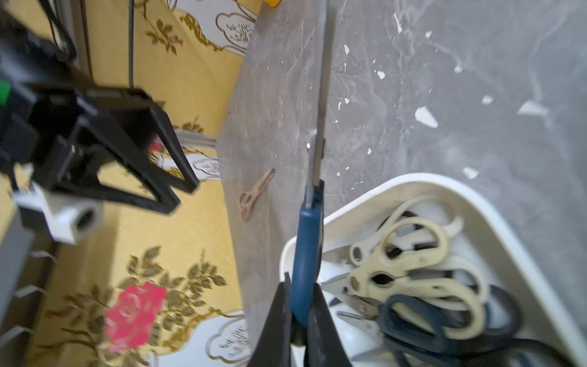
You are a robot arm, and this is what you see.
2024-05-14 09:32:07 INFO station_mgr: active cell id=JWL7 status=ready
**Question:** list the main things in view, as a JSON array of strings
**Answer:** ["table", "bin", "scissors", "floral cloth", "robot grippers"]

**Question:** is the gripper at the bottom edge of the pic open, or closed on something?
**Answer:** It's closed on the handle of a tool with a long metal blade.

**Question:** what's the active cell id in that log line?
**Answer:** The active cell id is JWL7.

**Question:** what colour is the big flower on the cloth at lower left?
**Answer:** The big flower is pink.

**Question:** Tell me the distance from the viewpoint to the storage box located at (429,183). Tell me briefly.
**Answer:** Somewhere near 141 millimetres.

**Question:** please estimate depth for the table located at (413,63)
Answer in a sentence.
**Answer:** Its depth is about 215 millimetres.

